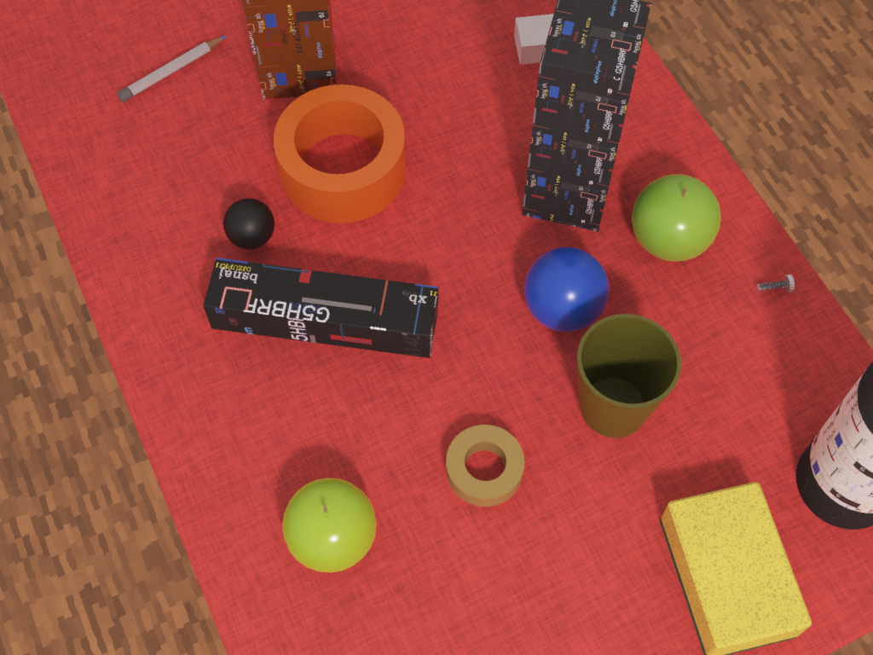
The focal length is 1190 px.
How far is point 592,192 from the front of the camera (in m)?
0.967

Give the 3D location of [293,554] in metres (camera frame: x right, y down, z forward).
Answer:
(-0.103, 0.163, 0.854)

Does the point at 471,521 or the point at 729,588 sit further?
the point at 471,521

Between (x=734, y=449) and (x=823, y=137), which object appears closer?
(x=734, y=449)

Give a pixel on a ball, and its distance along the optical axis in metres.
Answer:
(566, 289), 0.919 metres

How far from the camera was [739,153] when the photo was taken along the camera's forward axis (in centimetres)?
189.9

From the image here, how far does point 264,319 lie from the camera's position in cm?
94.4

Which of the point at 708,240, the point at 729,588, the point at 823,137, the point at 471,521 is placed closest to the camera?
the point at 729,588

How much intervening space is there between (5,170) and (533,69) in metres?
1.103

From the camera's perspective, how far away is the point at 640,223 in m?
0.969

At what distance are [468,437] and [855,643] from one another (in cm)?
88.5

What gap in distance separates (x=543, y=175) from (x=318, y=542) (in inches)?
13.71

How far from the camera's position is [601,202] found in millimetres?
977

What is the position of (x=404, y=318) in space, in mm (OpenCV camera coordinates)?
(-25, -7, 933)

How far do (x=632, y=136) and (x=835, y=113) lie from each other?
39.68 inches

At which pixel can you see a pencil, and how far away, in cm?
[167,69], 108.6 cm

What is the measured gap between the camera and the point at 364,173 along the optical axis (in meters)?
0.987

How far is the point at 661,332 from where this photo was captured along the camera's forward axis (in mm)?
878

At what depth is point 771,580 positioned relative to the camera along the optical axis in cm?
84.0
